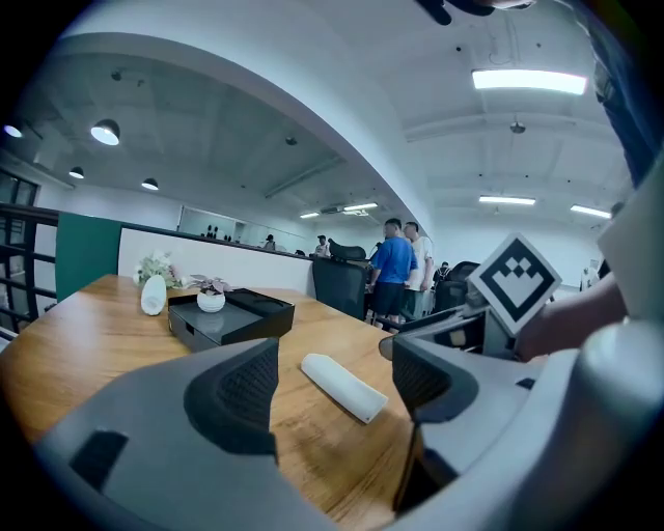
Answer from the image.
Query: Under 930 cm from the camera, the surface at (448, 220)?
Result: Yes.
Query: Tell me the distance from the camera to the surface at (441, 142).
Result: 206.7 cm.
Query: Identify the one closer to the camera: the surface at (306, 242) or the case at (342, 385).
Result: The case at (342, 385).
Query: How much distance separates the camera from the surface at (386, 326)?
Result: 108.4 cm.
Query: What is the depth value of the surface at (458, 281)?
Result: 87.4 cm.
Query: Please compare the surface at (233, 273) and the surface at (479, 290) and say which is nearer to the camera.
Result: The surface at (479, 290).
